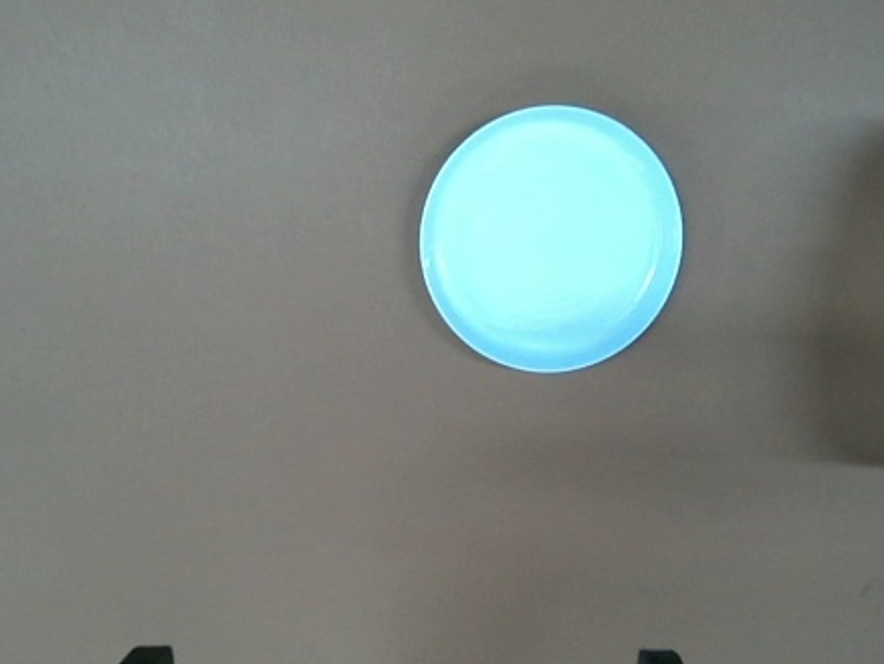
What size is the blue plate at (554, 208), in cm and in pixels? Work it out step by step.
Real span ≈ 18.5 cm
Edge pixels: (457, 334), (645, 145)
Span in the image = √((645 − 457)² + (334 − 145)²) = 267 px
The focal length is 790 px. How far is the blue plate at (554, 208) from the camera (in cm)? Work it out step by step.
Distance = focal length × real span / span in the image = 790 × 18.5 / 267 = 54.7 cm
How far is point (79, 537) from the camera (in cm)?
62.0
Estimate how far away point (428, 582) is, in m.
0.63
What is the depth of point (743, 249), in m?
0.57
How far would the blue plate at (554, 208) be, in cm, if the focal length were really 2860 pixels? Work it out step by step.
Distance = focal length × real span / span in the image = 2860 × 18.5 / 267 = 198.2 cm
